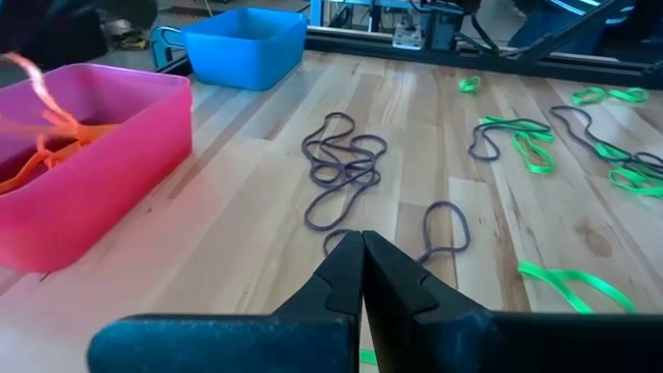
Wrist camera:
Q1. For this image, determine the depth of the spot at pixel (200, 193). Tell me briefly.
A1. Close to 27.8 centimeters.

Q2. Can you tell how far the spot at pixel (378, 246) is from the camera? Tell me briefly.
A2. Roughly 9.2 centimeters.

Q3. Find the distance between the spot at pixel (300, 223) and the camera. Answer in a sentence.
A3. That's 25.5 centimeters.

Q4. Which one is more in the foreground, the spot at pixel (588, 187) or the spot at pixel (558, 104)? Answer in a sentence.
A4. Pretty sure it's the spot at pixel (588, 187).

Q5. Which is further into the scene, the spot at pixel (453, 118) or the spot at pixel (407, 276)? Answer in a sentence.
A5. The spot at pixel (453, 118) is more distant.

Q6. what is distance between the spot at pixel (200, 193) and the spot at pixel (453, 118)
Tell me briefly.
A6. Somewhere around 30.5 centimeters.

